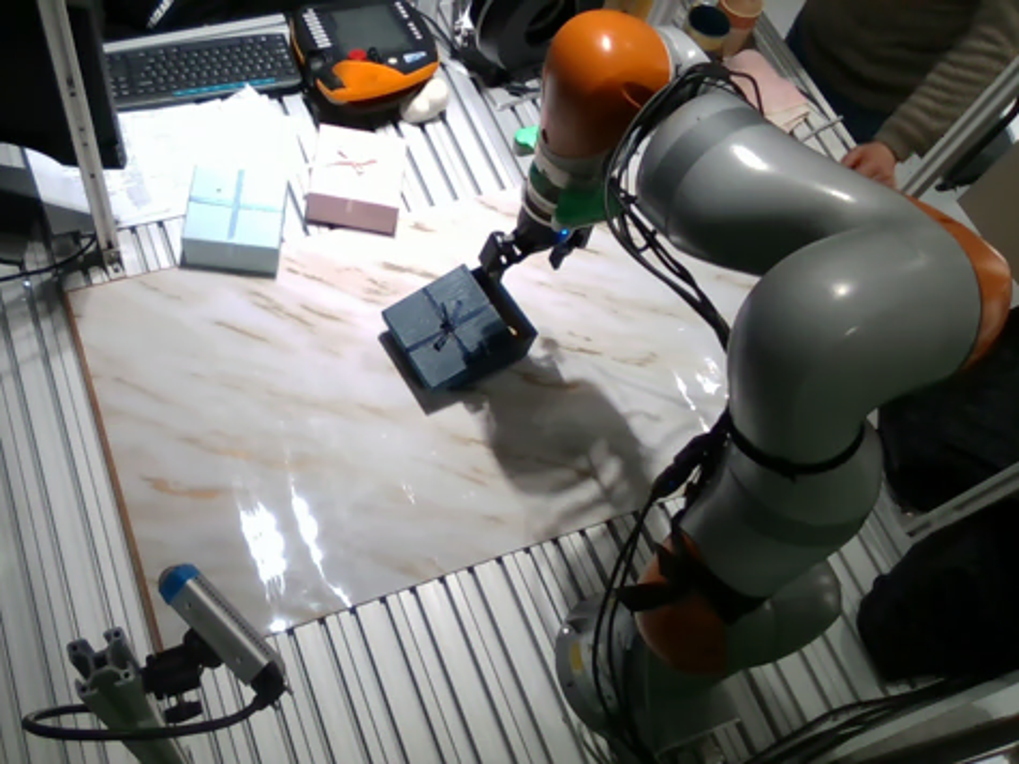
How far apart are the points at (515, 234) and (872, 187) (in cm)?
50.2
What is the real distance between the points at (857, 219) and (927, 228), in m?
0.055
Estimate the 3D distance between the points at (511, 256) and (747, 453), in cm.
50.7
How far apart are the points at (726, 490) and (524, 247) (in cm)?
47.4
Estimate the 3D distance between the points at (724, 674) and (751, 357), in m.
0.388
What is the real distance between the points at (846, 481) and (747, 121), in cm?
31.9
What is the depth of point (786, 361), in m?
0.717
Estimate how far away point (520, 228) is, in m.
1.234
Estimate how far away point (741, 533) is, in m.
0.888
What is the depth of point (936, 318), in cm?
70.3
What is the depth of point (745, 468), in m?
0.858
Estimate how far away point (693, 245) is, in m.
0.867
